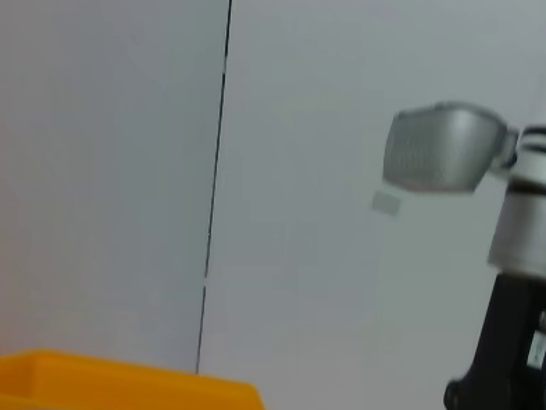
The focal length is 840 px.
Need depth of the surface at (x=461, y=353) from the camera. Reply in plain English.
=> The surface at (x=461, y=353) sits about 857 millimeters away.
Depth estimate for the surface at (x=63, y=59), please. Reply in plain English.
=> The surface at (x=63, y=59) sits about 685 millimeters away.
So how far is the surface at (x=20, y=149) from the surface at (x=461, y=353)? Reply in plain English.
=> Approximately 477 millimeters.
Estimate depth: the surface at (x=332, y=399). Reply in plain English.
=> Somewhere near 895 millimeters.
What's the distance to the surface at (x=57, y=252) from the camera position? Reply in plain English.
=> Approximately 697 millimeters.
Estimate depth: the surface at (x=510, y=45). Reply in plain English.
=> About 855 millimeters from the camera.
